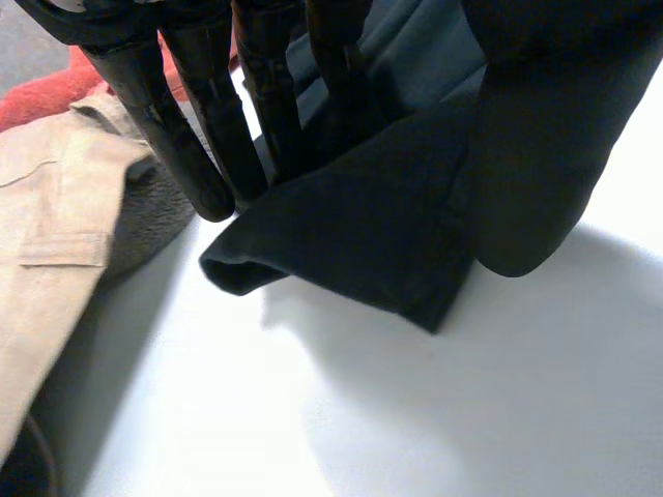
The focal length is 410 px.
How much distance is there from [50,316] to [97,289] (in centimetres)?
7.0

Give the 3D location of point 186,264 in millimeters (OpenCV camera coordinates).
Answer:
(-77, 7, 214)

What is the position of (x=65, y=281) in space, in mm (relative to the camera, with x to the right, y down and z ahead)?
(-108, 12, 163)

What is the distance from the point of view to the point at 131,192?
218 mm

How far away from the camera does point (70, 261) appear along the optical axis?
164 mm

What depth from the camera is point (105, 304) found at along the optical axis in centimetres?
21.4

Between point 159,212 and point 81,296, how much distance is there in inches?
3.22

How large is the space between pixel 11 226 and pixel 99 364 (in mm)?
81

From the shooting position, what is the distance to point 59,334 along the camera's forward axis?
0.152 metres

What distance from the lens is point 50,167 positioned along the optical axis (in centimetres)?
19.0

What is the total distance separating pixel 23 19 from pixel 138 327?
503 millimetres

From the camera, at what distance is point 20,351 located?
15.2 centimetres

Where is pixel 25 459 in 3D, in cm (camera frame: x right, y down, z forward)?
(-12.4, 8.4, 16.2)

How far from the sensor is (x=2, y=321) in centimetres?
16.3

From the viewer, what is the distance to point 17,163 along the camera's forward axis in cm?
21.6

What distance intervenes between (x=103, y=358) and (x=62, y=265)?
5.1cm

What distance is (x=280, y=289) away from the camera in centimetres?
17.4

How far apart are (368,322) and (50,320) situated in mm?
123
